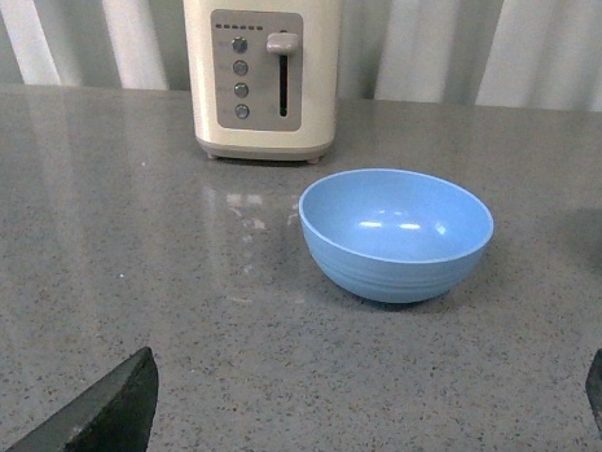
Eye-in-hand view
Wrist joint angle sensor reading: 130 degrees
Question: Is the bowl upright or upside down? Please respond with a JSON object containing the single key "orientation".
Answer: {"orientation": "upright"}

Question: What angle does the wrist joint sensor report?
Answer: 130 degrees

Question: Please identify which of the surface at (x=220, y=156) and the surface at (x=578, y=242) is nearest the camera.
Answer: the surface at (x=578, y=242)

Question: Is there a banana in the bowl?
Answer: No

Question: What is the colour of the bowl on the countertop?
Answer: Light blue

